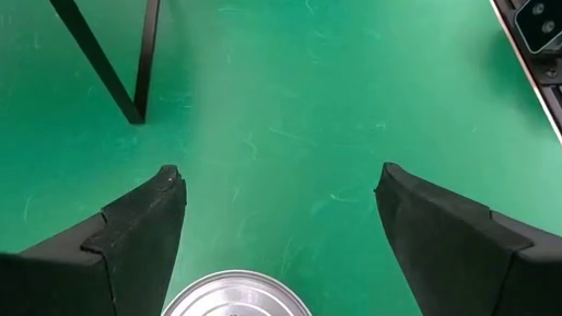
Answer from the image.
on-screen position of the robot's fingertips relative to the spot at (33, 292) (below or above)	above
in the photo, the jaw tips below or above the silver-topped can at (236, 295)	above
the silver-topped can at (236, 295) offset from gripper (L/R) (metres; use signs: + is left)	0.016
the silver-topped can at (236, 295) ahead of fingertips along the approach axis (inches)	1.5
